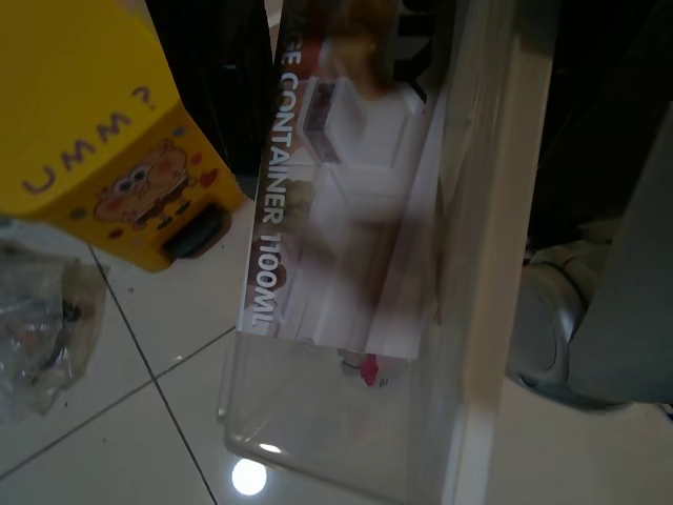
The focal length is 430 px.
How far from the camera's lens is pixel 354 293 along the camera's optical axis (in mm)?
99

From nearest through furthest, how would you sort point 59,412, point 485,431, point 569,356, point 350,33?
point 485,431
point 350,33
point 569,356
point 59,412

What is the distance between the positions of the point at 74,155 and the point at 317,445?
0.416 metres

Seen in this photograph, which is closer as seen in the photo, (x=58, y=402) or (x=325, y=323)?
(x=325, y=323)

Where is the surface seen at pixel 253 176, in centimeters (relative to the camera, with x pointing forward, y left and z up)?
(10.4, 2.0, 1.7)

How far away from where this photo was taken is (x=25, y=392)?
59.7cm

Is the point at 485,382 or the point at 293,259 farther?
the point at 293,259

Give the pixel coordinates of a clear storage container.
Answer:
(348, 264)

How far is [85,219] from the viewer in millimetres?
447

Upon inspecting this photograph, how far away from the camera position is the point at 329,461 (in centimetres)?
11.4

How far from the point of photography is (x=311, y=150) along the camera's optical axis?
3.58 inches

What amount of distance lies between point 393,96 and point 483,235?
0.040 m

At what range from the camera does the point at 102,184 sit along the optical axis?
1.408 ft

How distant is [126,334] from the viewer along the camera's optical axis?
0.634 metres

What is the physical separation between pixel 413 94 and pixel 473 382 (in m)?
0.058

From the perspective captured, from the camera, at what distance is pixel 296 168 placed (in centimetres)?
9.2

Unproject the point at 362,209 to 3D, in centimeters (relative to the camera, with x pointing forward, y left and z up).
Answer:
(9.4, -0.6, 0.8)
